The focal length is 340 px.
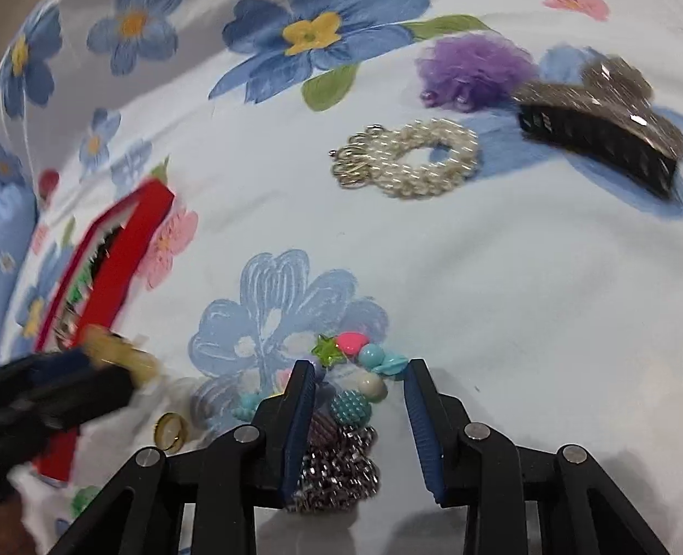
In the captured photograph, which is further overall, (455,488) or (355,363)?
(355,363)

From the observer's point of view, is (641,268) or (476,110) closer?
(641,268)

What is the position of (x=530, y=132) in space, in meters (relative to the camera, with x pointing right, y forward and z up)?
(0.098, 0.144, 0.077)

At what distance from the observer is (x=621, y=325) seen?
0.087m

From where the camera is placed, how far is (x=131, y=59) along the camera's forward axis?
0.366 meters

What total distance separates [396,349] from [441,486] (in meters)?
0.062

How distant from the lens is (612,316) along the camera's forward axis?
90 millimetres

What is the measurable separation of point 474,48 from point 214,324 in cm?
23.0

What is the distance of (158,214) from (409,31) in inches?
11.86

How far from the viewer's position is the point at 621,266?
9.6 centimetres

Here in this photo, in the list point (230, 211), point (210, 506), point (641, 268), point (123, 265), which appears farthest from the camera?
point (123, 265)

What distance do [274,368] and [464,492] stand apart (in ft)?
0.331

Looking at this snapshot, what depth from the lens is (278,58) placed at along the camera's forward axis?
0.335 meters

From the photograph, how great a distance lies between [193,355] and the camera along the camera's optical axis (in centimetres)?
17.1

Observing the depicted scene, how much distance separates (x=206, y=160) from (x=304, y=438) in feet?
0.903

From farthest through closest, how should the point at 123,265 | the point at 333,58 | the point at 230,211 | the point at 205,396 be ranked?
1. the point at 333,58
2. the point at 123,265
3. the point at 230,211
4. the point at 205,396

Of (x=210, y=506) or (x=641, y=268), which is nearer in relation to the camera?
(x=210, y=506)

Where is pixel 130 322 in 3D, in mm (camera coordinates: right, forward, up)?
(-162, 220, -34)

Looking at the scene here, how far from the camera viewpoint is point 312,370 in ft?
0.367

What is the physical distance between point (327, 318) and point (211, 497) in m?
0.095

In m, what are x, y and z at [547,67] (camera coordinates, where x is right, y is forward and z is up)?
(0.134, 0.159, 0.140)

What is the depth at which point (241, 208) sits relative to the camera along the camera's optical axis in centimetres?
21.6

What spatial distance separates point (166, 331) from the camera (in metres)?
0.193
